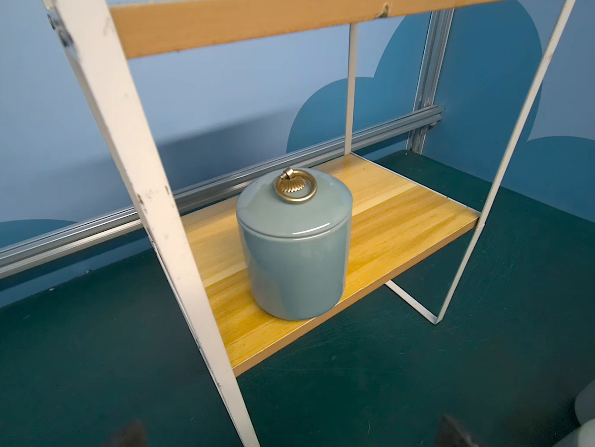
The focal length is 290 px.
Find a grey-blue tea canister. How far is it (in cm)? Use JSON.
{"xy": [296, 205], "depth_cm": 16.5}
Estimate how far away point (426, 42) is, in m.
0.695
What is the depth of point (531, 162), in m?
0.613
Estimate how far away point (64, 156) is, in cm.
43.6
